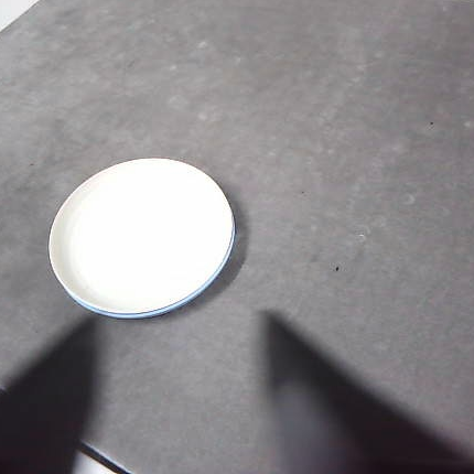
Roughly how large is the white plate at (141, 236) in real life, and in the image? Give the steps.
Actual span ≈ 20.9 cm
Opposite edges: (50, 238), (233, 238)
Span in pixels = 233 - 50 = 183 px
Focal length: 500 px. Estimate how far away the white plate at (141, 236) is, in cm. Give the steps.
Depth = focal length * actual span / span in pixels = 500 * 20.9 / 183 = 57.1 cm
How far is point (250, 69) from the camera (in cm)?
72.9
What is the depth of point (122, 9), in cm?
91.9
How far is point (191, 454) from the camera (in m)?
0.412
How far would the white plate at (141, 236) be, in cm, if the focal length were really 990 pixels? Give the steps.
Depth = focal length * actual span / span in pixels = 990 * 20.9 / 183 = 113.1 cm
